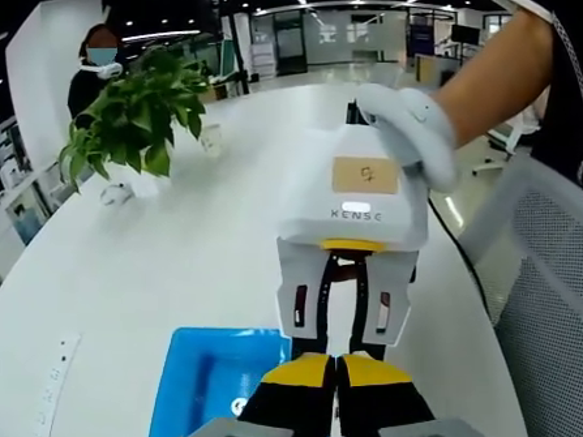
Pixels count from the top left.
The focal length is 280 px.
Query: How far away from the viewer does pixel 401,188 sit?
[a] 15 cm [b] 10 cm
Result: [b]
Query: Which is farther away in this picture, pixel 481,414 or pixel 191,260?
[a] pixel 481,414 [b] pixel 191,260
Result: [b]
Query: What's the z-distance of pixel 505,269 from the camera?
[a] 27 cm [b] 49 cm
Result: [a]
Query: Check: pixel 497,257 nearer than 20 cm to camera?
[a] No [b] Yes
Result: [a]
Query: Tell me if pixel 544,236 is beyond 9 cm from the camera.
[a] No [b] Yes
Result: [b]
